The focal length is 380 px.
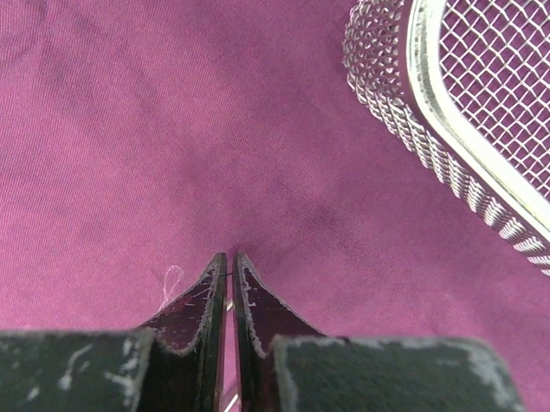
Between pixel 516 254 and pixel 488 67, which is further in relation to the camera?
pixel 516 254

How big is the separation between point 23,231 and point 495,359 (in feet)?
0.510

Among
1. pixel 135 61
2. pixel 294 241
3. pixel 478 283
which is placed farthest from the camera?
pixel 478 283

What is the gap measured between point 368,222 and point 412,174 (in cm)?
2.6

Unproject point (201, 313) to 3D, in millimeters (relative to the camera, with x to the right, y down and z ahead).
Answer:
(-17, 25, 84)

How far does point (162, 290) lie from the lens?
0.154 m

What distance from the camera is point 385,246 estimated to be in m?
0.164

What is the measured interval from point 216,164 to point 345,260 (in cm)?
6.9

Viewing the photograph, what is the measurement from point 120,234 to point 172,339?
0.292ft

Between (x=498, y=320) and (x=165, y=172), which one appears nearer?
(x=165, y=172)

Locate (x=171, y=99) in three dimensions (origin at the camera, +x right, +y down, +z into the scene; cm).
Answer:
(-3.7, -3.8, 13.2)

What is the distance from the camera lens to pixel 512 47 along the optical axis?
0.479 feet

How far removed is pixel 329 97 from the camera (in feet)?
0.464

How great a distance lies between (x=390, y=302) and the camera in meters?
0.174

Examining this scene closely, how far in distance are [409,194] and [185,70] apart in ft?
0.329

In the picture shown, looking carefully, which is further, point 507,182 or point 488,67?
point 488,67

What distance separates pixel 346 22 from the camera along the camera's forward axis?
5.31 inches

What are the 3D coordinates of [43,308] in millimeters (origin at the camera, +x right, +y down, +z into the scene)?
(-97, 43, 148)

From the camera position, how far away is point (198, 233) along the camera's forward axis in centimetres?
14.9

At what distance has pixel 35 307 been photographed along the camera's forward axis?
147mm

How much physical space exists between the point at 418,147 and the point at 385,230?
4.8 centimetres

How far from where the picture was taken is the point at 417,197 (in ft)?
0.524

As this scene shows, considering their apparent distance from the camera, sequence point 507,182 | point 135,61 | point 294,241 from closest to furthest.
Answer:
1. point 507,182
2. point 135,61
3. point 294,241
